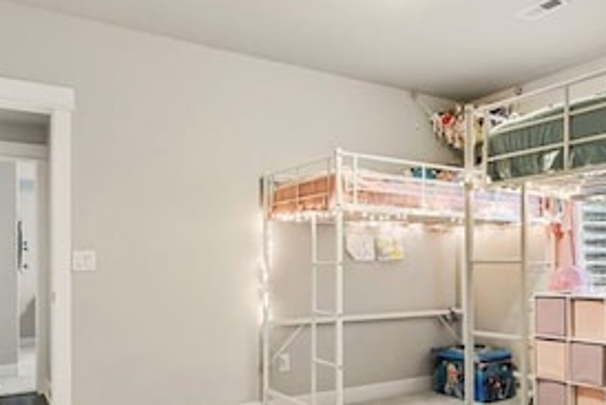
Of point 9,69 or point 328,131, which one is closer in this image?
point 9,69

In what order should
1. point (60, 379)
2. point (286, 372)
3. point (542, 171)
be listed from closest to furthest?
point (542, 171) → point (60, 379) → point (286, 372)

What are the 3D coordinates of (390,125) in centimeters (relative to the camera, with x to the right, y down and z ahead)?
(79, -64, 512)

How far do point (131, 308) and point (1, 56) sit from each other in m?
1.65

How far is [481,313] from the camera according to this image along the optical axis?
5157 millimetres

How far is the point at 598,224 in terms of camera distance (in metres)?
4.29

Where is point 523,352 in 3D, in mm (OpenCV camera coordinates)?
(889, 606, 2197)

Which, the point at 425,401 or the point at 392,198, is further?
the point at 425,401

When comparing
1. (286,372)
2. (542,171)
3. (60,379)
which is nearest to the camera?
(542,171)

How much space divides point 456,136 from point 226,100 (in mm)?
2038

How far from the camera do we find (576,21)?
3.62 m

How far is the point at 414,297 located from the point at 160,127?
2.50 metres

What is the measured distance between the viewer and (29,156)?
476 cm

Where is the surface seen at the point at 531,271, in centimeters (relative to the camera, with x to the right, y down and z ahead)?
(198, 59, 476)

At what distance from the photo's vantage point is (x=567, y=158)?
6.97 ft

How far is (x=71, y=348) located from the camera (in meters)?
3.80

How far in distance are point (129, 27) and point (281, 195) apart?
4.69 ft

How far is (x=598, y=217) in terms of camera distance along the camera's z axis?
14.1 ft

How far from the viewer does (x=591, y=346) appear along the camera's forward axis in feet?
12.0

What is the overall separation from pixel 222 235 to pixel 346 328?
4.23 feet

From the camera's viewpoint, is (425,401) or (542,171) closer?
(542,171)

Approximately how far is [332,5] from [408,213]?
141 cm

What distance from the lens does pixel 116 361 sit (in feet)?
12.8
